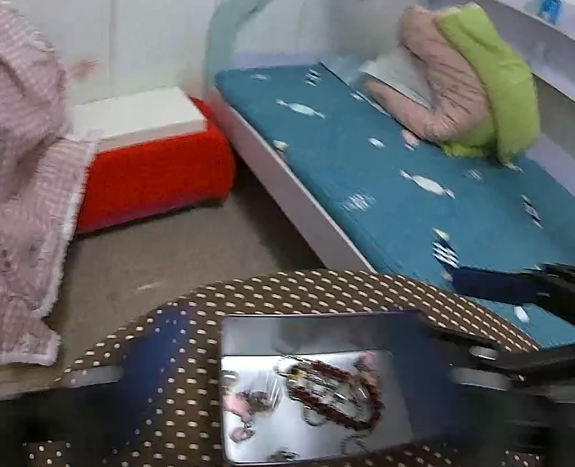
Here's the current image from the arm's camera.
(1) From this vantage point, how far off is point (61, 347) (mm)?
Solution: 851
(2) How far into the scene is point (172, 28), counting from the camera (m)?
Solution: 1.083
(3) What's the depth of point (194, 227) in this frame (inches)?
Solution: 50.8
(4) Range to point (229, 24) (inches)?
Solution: 46.0
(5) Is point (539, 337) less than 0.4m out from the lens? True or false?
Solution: false
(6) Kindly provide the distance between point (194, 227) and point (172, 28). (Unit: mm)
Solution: 763
